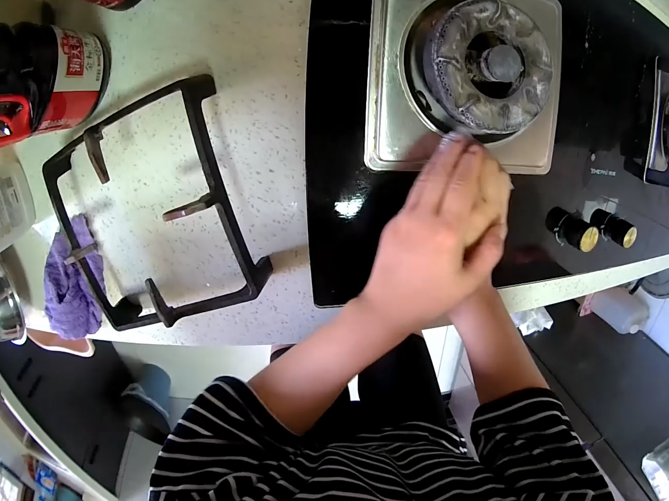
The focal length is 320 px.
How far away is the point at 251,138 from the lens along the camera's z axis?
10.88 inches

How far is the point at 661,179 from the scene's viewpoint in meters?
0.262

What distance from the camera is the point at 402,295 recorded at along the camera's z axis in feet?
0.770

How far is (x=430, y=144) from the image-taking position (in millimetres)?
280

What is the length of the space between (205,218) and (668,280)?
1.439 m

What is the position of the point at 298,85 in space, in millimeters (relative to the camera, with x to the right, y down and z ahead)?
(-37, -146, 257)

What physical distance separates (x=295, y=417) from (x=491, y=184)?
0.276 meters

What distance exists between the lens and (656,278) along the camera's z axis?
2.474ft

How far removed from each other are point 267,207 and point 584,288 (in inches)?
19.06

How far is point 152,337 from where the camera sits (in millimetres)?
367

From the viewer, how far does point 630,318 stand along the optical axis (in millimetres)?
868

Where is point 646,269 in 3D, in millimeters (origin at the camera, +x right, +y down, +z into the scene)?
(561, 49, 367)

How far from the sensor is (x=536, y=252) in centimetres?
136.9

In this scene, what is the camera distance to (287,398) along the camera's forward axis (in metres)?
0.266

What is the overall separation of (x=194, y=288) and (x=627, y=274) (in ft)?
2.190

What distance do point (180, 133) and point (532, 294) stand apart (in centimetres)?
48.2

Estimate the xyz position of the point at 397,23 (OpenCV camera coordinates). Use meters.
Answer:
(0.046, -0.197, 0.219)

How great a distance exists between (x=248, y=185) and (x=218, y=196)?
0.177 ft
